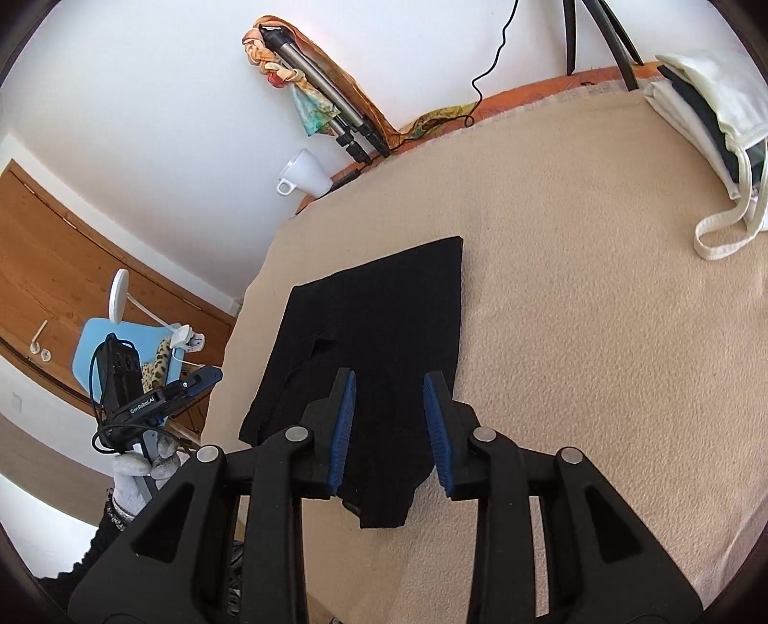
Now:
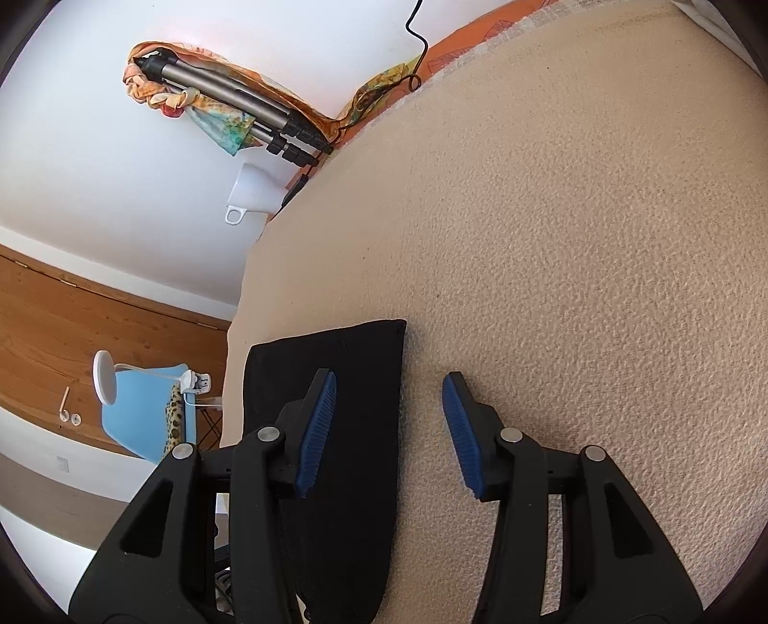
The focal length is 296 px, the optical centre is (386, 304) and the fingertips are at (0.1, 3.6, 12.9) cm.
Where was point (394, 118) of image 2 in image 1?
[449, 142]
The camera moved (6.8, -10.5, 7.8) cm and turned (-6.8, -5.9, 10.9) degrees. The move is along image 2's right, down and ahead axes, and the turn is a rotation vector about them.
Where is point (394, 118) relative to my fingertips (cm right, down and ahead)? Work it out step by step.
In image 1: (449, 142)
Lens distortion: too large to triangulate
Depth ≈ 22.0 cm
Right of the camera ≈ 0.7 cm
Down from the camera ≈ -16.2 cm
From the fingertips = (right, down, depth) - fingertips = (0.7, -16.2, 22.0) - (0.1, 3.6, 12.9) = (0.6, -19.8, 9.1) cm
Is that point where the fingertips would close? no
